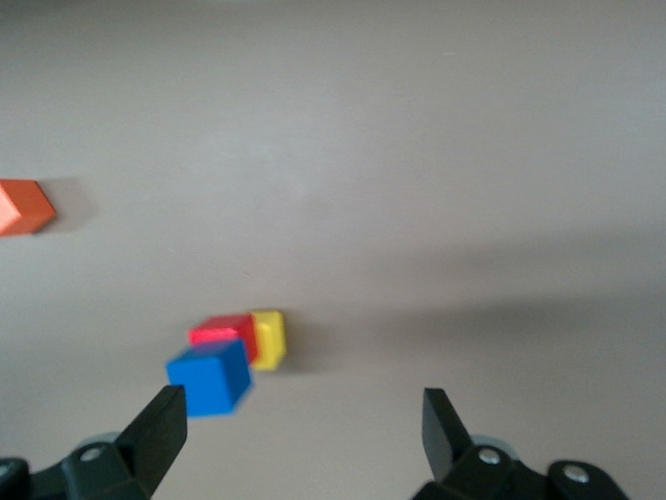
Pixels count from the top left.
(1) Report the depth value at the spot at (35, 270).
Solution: 50.5 centimeters.
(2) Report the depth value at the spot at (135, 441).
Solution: 11.3 centimeters.
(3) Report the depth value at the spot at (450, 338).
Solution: 43.9 centimeters.
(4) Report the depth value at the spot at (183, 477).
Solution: 51.7 centimeters.
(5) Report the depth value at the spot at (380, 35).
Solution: 40.5 centimeters.
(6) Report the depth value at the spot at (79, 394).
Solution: 52.3 centimeters.
